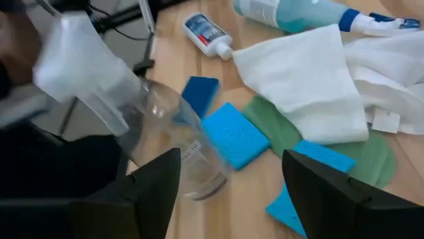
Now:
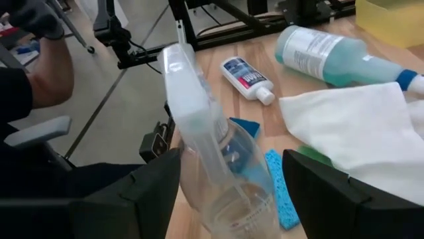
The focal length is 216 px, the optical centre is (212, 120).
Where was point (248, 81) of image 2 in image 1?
[207, 37]
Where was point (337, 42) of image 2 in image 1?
out of view
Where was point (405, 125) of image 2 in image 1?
[340, 66]
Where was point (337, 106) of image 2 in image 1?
[285, 54]
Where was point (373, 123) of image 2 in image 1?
[314, 66]
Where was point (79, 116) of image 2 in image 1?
hidden
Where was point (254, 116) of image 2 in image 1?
[214, 72]
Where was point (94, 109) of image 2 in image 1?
hidden
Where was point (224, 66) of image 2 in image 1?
[186, 23]
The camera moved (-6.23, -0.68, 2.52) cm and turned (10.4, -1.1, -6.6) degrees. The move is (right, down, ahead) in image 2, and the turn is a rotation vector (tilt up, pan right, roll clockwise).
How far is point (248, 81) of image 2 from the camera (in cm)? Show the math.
Match in image 1: (207, 37)
Lens distortion: small
Corrected for the turn = (207, 37) rotated by (-10.4, 1.1, 6.6) degrees = (218, 80)
Shift in x = 218 - 248 = -30 px
Pixels from centre = 218 - 212 = 6 px
Depth = (focal length * move right - pixels from centre * move ahead) / shift = (216 * (-6.23) - 6 * 2.52) / (-30) = (-1345.68 - 15.12) / (-30) = -1360.8 / (-30) = 45.4 cm
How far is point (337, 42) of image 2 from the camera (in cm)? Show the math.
Match in image 1: out of view, so can't triangulate
Depth by eye ~ 38.5 cm
